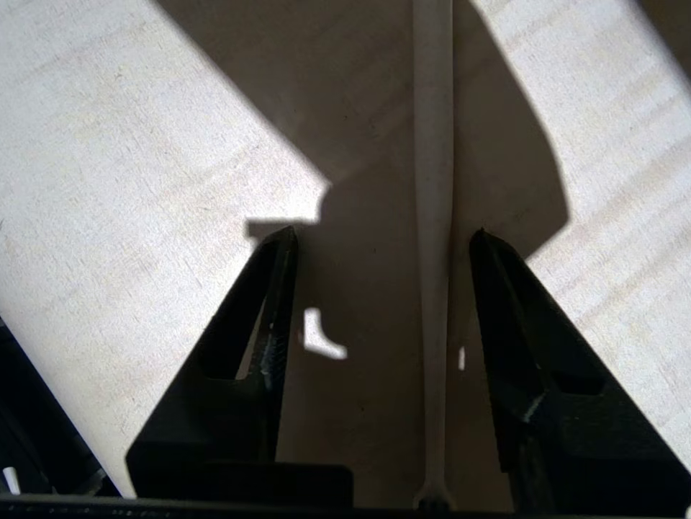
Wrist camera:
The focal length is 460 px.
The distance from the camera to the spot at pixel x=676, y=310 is 12.7 cm.
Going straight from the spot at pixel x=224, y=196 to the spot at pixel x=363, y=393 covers 6.7 cm.
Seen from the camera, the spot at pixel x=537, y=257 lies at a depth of 12.8 cm.
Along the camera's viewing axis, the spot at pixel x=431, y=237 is 12.7 cm out.
